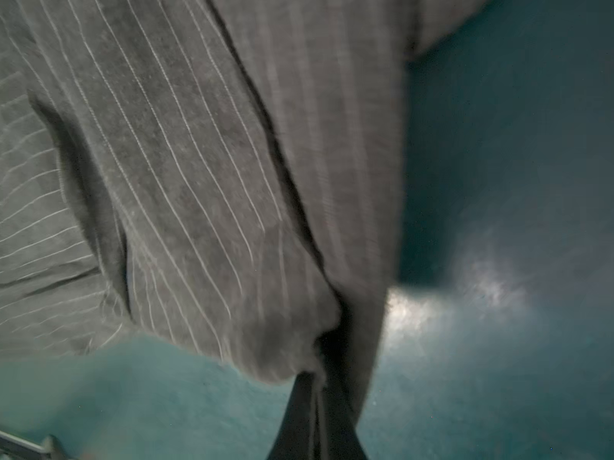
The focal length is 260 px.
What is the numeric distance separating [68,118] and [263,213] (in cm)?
13.8

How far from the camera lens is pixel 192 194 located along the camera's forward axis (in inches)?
5.15

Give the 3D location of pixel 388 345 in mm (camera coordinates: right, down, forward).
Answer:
(41, 55, 132)

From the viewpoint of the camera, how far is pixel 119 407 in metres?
0.245

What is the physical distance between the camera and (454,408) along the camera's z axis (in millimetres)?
128

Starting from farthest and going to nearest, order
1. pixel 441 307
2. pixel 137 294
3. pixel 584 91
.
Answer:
pixel 137 294, pixel 441 307, pixel 584 91

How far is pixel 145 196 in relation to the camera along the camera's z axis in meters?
0.134

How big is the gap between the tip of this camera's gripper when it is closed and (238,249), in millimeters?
64

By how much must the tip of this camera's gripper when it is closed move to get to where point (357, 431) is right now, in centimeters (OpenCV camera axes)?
(3.0, 6.2, 5.7)

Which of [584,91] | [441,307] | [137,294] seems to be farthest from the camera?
[137,294]

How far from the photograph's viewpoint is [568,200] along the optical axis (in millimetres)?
92

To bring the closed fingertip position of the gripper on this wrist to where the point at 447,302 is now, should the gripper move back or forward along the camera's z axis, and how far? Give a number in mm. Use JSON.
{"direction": "forward", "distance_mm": 21}

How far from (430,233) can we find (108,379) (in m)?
0.297

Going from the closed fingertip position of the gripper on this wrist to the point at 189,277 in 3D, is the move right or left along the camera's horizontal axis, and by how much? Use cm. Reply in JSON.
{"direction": "left", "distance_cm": 6.3}

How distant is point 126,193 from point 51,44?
0.257ft

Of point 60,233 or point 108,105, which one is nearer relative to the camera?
point 108,105

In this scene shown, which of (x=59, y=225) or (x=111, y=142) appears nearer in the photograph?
(x=111, y=142)

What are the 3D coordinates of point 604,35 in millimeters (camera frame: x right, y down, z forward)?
(93, -57, 79)

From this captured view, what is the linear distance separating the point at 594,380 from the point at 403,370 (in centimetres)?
7.3

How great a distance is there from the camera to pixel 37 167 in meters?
0.165

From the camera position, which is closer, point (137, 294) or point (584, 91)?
point (584, 91)

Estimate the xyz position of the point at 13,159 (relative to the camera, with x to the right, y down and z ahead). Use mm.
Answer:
(-190, -43, 168)

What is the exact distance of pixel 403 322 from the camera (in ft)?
0.413

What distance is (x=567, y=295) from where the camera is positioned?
9.9 centimetres

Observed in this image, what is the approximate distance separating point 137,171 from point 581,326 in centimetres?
20.6

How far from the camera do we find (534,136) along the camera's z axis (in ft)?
0.299

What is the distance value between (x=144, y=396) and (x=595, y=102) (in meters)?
0.325
